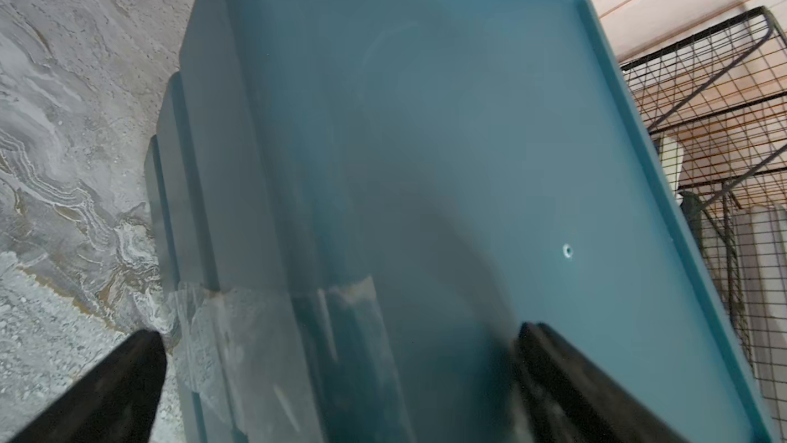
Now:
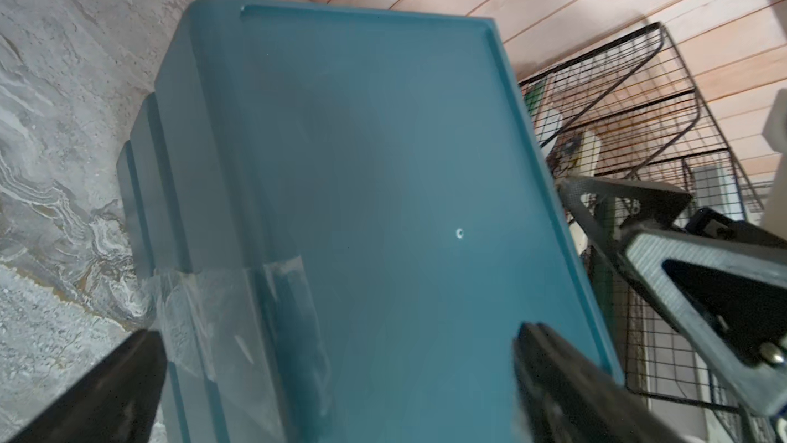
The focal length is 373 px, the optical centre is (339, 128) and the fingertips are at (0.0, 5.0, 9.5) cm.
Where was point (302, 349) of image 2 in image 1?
[378, 425]
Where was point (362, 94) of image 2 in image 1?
[438, 63]
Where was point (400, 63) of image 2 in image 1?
[483, 29]
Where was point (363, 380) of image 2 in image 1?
out of view
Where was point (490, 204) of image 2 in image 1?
[599, 215]
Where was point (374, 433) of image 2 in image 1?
out of view
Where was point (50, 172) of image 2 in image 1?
[75, 171]
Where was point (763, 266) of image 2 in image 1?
out of view
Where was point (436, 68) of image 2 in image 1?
[525, 39]
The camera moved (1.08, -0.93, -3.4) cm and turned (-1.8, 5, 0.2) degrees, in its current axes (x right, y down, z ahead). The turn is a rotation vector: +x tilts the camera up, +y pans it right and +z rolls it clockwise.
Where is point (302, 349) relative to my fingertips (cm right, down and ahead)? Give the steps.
Same point in image 1: (378, 425)
Lens distortion: small
Without the rotation = (378, 425) rotated by (1.8, -5, -0.2) degrees = (346, 405)
Parallax in y = 405 - 349 = 56 px
Pixels from centre = 405 - 128 = 277 px
Depth = (focal length · move down - pixels from centre · move ahead) / parallax = (373 · (-0.93) - 277 · (-3.4)) / 56 = (-346.89 - (-941.8)) / 56 = 594.91 / 56 = 10.6 cm
Right of the camera ≈ -1.1 cm
Down from the camera ≈ 5.9 cm
From the fingertips = (right, down, depth) - fingertips = (-1.1, 5.9, 10.6) - (0.0, 5.0, 9.5) = (-1.1, 0.9, 1.1) cm
Would the fingertips close on that exact spot? maybe
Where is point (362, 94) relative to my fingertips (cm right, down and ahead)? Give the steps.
Same point in image 1: (438, 63)
Lens distortion: small
Without the rotation = (438, 63) rotated by (1.8, -5, -0.2) degrees = (404, 52)
Parallax in x = 404 - 362 = 42 px
Pixels from centre = 404 - 339 = 65 px
Depth = (focal length · move right - pixels from centre · move ahead) / parallax = (373 · 1.08 - 65 · (-3.4)) / 42 = (402.84 - (-221)) / 42 = 623.84 / 42 = 14.9 cm
Right of the camera = (x - centre x) · depth / focal length = (362 - 339) · 14.9 / 373 = 0.9 cm
Down from the camera = (y - centre y) · depth / focal length = (94 - 128) · 14.9 / 373 = -1.4 cm
From the fingertips = (right, down, depth) - fingertips = (0.9, -1.4, 14.9) - (0.0, 5.0, 9.5) = (0.9, -6.4, 5.4) cm
Would the fingertips close on that exact spot? no
